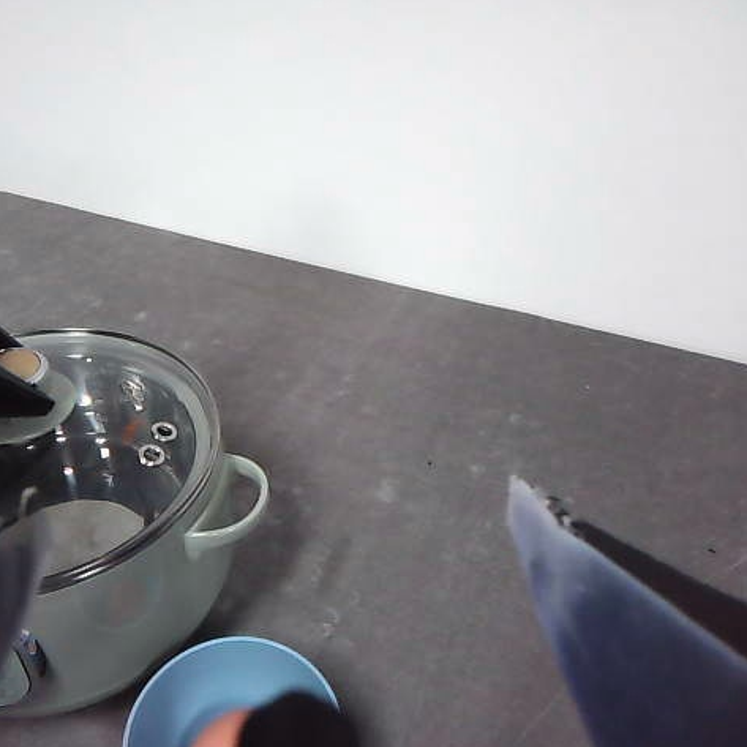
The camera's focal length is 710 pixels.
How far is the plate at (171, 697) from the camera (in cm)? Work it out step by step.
Real size: about 10.6 cm
Edges: (126, 718), (310, 661)
Size in the image = sqrt((310 - 126)^2 + (718 - 661)^2) = 193 px
Distance = focal length * real size / size in the image = 710 * 10.6 / 193 = 39.0 cm
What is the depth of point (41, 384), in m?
0.413
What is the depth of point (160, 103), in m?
0.855
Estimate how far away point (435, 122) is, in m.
0.733
